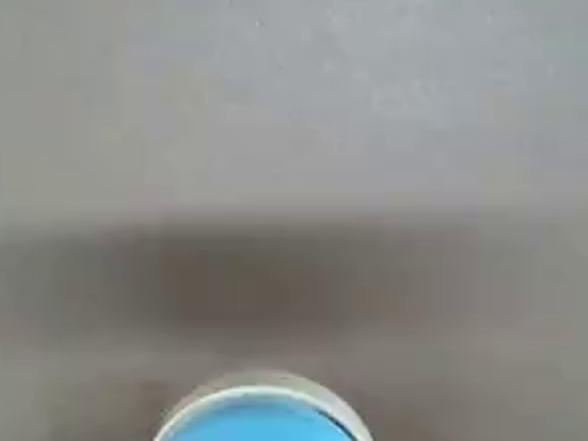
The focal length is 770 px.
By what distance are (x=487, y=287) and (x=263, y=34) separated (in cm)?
8.3

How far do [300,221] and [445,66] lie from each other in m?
0.051

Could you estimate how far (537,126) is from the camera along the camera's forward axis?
0.188 metres

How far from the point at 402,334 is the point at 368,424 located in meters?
0.025

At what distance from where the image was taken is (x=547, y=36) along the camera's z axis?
186 mm

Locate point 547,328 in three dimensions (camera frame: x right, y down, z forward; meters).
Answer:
(0.064, 0.028, 0.193)

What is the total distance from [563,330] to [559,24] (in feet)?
0.245

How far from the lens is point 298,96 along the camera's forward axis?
18.9 centimetres

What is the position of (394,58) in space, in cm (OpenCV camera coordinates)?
(2.4, -3.8, 18.8)

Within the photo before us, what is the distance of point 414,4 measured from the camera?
0.186 meters

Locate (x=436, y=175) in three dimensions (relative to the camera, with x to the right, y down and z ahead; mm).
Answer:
(35, -11, 190)

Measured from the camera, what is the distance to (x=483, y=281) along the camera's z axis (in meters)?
0.192

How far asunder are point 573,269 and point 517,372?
3.0cm

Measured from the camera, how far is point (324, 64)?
0.188 m

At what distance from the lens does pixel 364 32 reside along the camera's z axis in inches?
7.37

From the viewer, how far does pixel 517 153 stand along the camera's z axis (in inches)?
7.44

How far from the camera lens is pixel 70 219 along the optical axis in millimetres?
193
